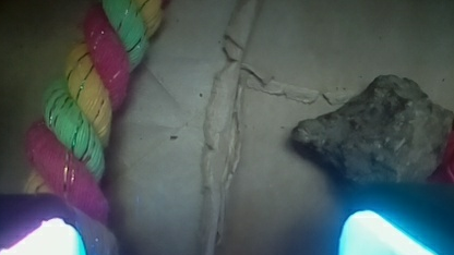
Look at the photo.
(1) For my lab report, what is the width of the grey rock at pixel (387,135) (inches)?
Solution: About 1 inch.
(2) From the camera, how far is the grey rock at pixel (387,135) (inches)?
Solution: The camera is 4 inches from the grey rock at pixel (387,135).
